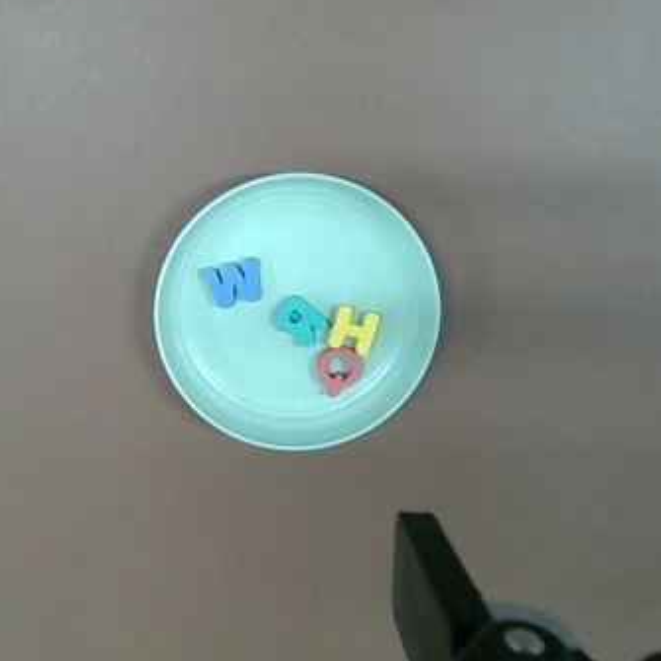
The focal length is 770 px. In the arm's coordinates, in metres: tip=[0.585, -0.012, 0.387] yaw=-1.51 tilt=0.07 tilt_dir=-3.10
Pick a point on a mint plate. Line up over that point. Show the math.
Mint plate: pixel (214, 373)
Spot straight below the gripper: (205, 263)
Gap right in the picture ≈ 0.004 m
Gap up in the picture ≈ -0.082 m
Picture right, in the arm's axes = (cos(yaw), sin(yaw)) = (cos(-1.51), sin(-1.51)) = (0.061, -0.998)
Picture up, in the arm's axes = (-sin(yaw), cos(yaw)) = (0.998, 0.061)
Move = gap right × picture right + gap up × picture up = 0.004 × (0.061, -0.998) + (-0.082) × (0.998, 0.061) = (-0.082, -0.009) m
Goal = tip + move = (0.585, -0.012) + (-0.082, -0.009) = (0.503, -0.021) m
Length of the move = √((-0.082)² + (-0.009)²) = 0.082 m
Lined up before the move (within 0.02 m)? 0.082 ≥ 0.02, so no
